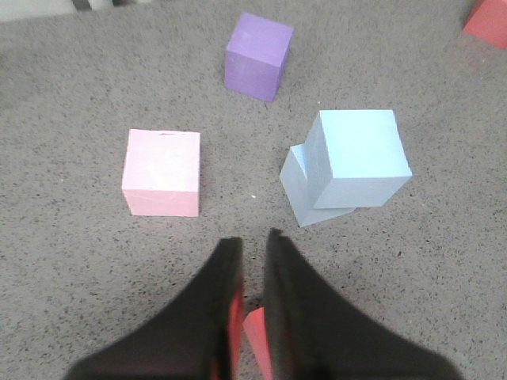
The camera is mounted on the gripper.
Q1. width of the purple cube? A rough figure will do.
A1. 0.06m

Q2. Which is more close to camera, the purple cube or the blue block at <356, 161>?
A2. The blue block

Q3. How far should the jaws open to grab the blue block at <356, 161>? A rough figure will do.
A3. 0.08m

